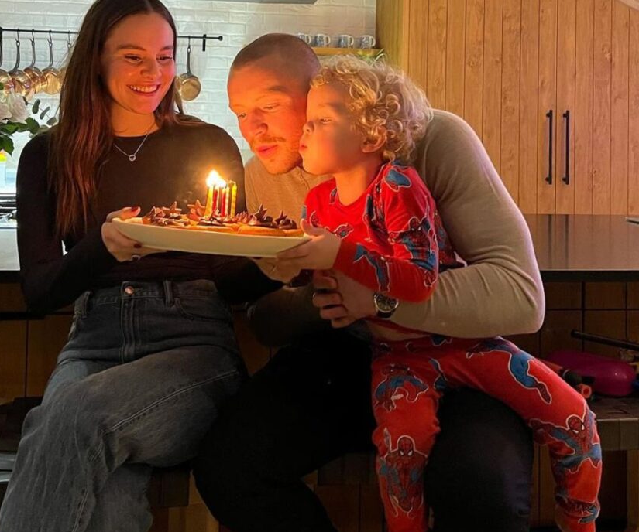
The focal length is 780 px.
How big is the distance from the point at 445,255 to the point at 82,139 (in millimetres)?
701

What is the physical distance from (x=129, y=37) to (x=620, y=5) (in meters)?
3.54

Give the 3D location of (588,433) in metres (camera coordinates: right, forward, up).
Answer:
(0.42, 1.21, -0.26)

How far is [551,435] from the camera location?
1.21 meters

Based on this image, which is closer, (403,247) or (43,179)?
(403,247)

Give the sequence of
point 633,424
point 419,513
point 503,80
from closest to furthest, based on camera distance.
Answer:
point 419,513 < point 633,424 < point 503,80

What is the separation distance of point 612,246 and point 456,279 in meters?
0.83

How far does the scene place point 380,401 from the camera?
3.96 feet

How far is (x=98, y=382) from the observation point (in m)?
1.14

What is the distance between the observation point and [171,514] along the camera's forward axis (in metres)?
1.61

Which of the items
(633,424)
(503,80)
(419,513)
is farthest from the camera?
(503,80)

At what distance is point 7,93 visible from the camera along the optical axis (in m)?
1.93

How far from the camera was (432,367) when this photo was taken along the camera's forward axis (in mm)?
1220

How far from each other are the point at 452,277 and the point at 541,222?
1504 millimetres

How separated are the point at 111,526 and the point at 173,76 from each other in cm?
86

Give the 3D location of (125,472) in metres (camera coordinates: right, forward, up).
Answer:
(-0.28, 1.12, -0.30)

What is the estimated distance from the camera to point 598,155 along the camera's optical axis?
4.21 m

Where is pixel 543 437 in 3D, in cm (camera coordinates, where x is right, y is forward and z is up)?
(35, 122, -27)

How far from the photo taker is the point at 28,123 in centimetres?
195

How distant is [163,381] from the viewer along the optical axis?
3.90 feet

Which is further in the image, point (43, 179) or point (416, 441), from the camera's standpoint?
point (43, 179)

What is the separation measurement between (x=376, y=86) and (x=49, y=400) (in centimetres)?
71

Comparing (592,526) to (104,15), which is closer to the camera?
(592,526)
